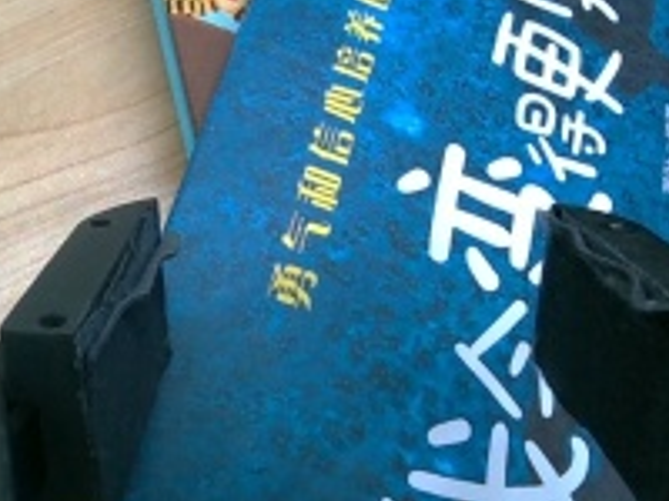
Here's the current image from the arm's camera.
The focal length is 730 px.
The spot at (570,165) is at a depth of 14.3cm.
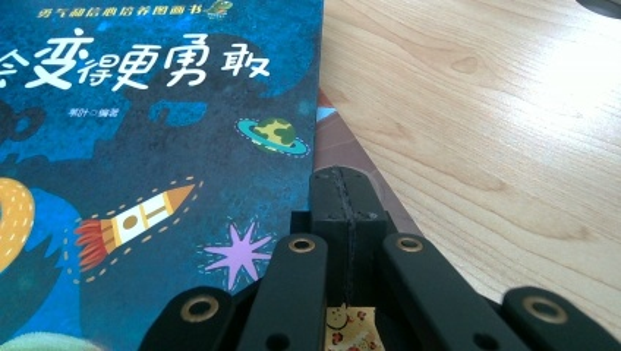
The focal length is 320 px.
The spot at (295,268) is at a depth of 6.2cm.
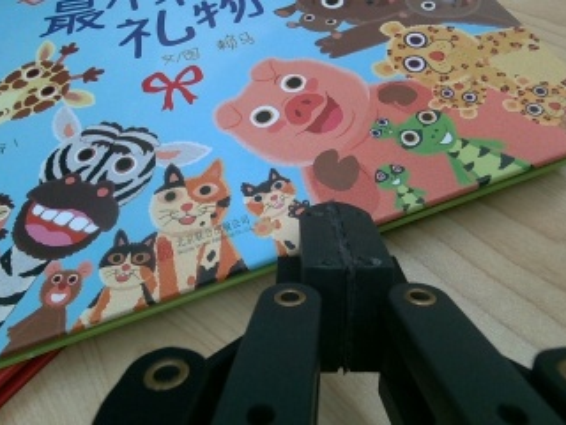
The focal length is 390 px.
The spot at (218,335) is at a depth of 11.7cm.
